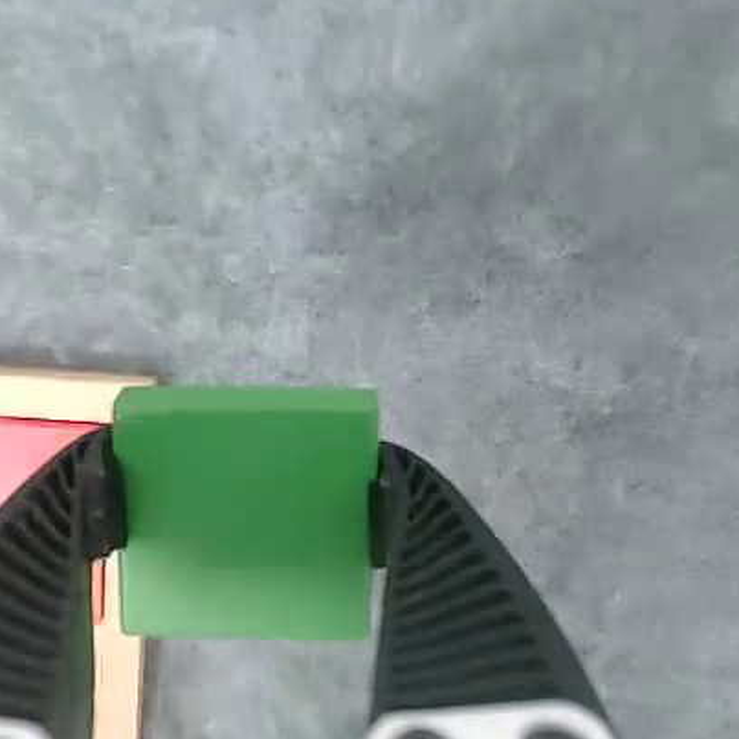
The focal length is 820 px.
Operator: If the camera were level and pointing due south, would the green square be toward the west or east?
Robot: East
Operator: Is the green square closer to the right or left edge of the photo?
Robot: Left
